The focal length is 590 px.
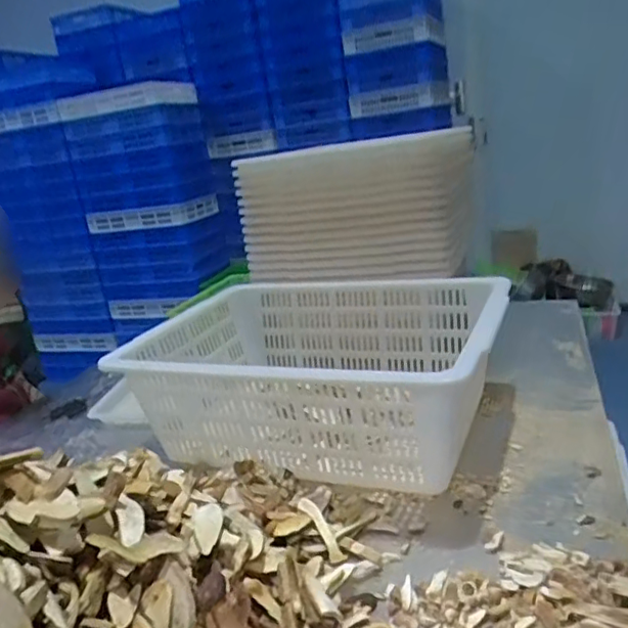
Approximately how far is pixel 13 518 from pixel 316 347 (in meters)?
0.74

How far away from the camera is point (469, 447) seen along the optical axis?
93.2cm

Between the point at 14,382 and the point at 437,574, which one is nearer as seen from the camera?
the point at 437,574

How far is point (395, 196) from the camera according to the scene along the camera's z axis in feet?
3.52

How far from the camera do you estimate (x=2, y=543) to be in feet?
1.46

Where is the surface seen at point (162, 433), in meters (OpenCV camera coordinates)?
(-0.235, 0.185, 0.916)

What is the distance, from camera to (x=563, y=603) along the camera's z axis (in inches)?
21.31

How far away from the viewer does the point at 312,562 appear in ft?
2.16

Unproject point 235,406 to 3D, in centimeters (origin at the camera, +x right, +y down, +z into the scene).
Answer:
(-10.9, 12.9, 82.2)

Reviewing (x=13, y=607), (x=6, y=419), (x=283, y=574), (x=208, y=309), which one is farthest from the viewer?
(x=6, y=419)

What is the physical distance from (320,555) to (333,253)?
2.114ft

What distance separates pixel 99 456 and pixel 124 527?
517 millimetres

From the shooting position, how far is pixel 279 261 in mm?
1232

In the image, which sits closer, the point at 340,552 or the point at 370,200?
the point at 340,552

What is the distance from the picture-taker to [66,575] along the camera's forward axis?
481mm

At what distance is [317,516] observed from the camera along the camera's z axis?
696 millimetres

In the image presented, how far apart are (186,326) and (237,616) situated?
0.66m

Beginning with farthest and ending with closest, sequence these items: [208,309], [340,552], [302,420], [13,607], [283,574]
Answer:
[208,309] > [302,420] > [340,552] > [283,574] > [13,607]

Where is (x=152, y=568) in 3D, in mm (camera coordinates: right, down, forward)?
(-142, 223, 520)

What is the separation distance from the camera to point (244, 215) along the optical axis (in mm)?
1268

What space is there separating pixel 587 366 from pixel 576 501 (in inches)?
16.26

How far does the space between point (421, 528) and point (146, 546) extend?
32.6 cm

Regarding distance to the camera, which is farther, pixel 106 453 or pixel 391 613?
pixel 106 453
